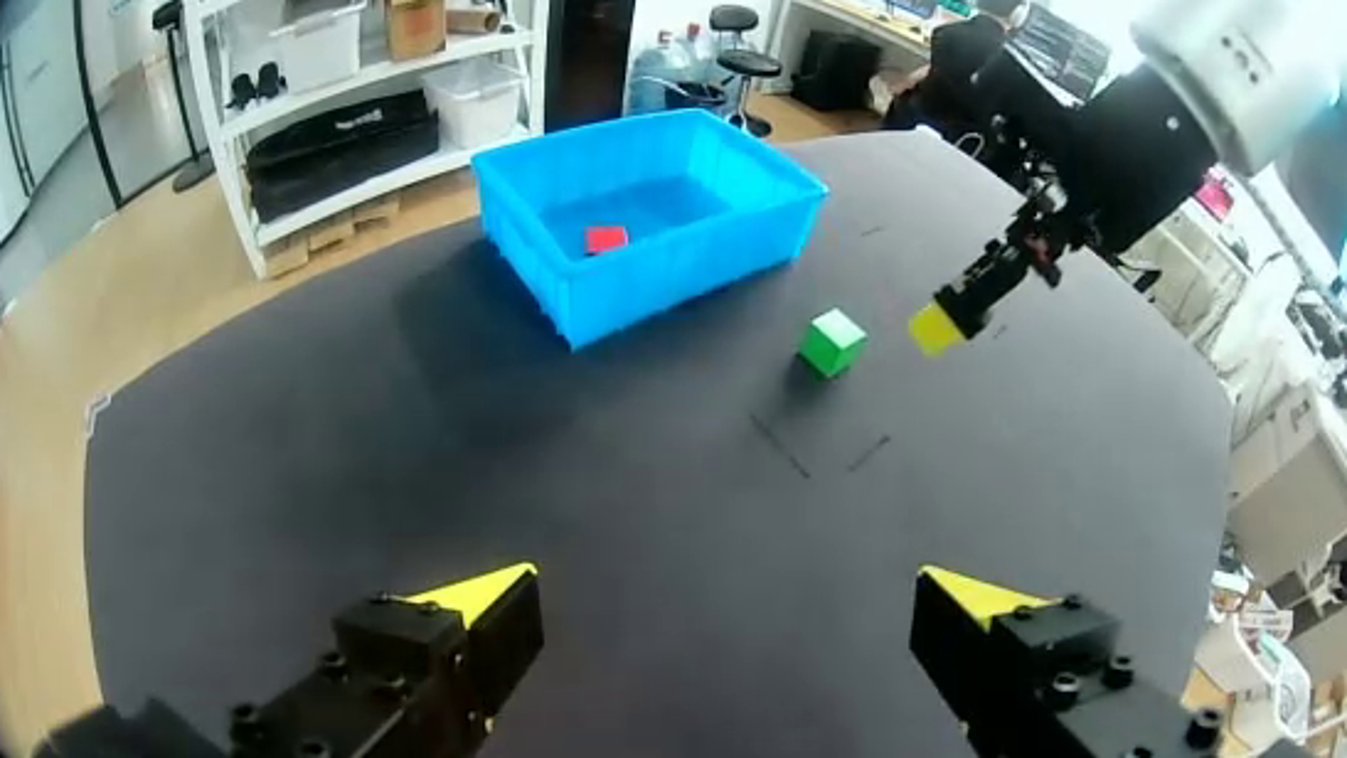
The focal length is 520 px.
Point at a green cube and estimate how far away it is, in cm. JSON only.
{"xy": [833, 343], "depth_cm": 33.3}
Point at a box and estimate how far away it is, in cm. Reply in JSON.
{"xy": [530, 252], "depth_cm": 30.4}
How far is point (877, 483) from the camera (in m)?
0.302
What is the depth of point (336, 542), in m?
0.210
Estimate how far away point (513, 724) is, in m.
0.182
